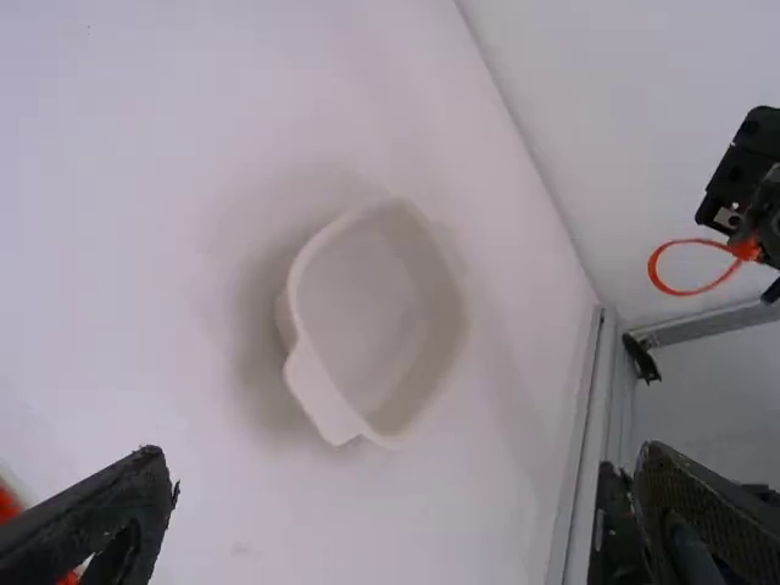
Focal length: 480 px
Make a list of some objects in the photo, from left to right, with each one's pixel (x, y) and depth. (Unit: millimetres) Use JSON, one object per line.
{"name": "white baking dish", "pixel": [371, 316], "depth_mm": 371}
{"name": "red object", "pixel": [748, 250], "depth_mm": 196}

